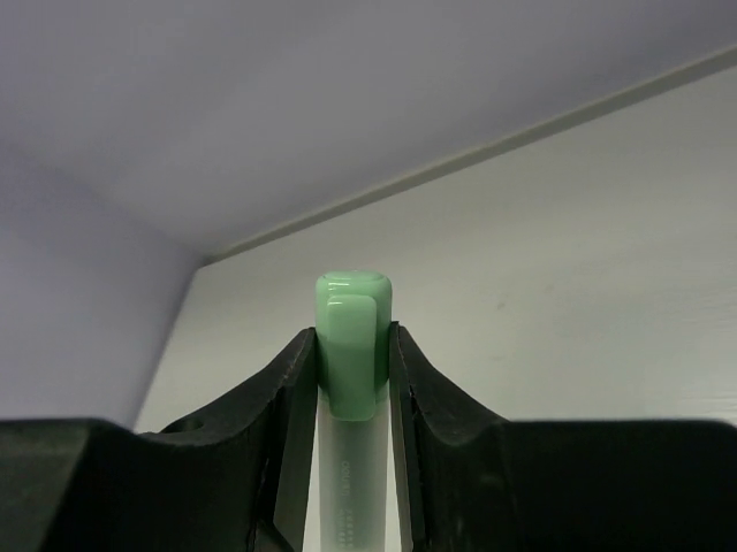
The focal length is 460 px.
Estimate the distance from the camera to the point at (173, 17).
[1] 0.341m
[2] 0.243m
[3] 0.478m
[3] 0.478m
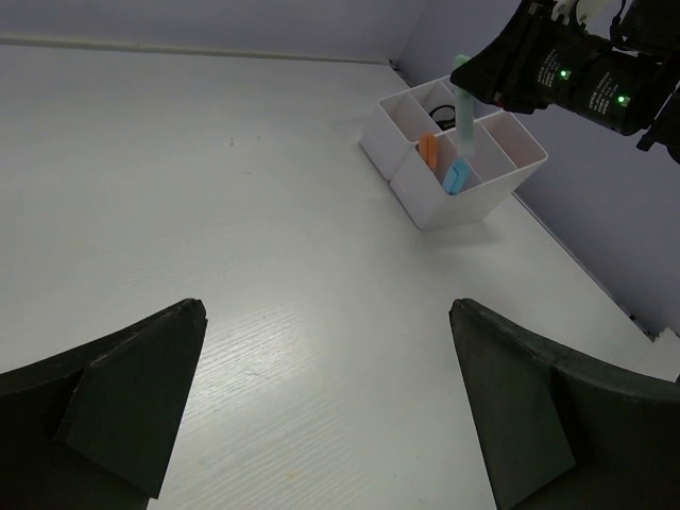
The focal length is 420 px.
Estimate the distance from the camera to the point at (100, 316).
[1] 0.574m
[2] 0.187m
[3] 0.107m
[4] 0.328m
[4] 0.328m
